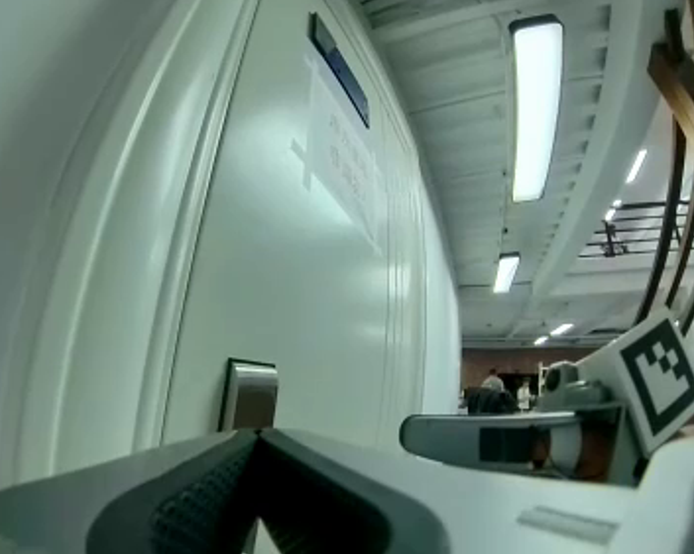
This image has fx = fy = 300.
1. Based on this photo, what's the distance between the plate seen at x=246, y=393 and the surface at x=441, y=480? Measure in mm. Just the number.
223
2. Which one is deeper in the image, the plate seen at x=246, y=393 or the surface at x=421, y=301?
surface at x=421, y=301
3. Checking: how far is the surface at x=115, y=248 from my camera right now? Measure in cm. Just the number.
13.2
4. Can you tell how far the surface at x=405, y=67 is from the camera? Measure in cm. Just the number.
127.4
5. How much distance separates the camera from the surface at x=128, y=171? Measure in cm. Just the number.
13.9
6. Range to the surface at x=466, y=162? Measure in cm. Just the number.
184.7
